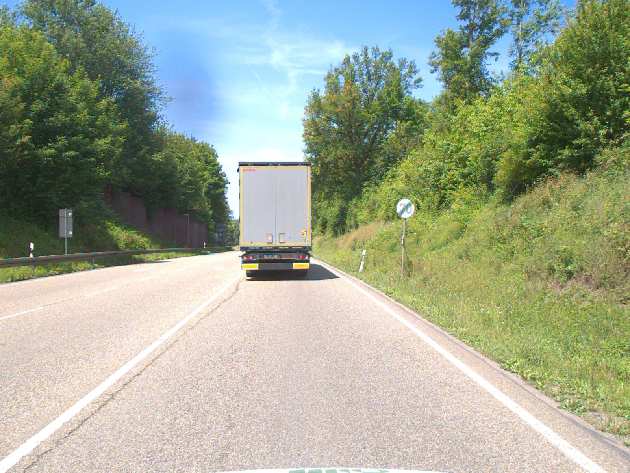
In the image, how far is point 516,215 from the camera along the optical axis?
16.6m

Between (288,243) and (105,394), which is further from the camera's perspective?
(288,243)

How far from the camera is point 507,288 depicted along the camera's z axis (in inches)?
500

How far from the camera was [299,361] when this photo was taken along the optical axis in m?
8.00

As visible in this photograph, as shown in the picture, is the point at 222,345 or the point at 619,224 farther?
the point at 619,224

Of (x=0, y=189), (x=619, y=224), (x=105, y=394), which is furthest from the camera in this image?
(x=0, y=189)

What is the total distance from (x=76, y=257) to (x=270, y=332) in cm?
2361

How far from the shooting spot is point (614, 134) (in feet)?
50.7

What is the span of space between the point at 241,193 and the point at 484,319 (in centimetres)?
1221

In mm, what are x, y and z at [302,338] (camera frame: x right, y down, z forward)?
(-190, 1466, 9602)

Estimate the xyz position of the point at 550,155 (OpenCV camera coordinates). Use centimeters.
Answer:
(649, -213, 1760)

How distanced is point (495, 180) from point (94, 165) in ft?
84.7

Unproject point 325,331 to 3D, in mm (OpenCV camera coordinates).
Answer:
(160, 1473, 10387)

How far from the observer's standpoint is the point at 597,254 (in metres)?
10.7

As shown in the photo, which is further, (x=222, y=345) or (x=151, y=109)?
(x=151, y=109)

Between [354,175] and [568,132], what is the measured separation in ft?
170

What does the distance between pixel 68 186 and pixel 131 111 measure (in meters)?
29.3

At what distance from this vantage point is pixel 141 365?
7590 millimetres

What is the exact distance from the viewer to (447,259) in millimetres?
17578

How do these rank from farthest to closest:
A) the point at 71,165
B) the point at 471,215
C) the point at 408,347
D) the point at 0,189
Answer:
the point at 71,165 > the point at 0,189 > the point at 471,215 > the point at 408,347

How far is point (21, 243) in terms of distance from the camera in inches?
1181

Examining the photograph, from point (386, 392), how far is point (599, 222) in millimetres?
6627

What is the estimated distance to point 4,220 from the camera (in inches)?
1222
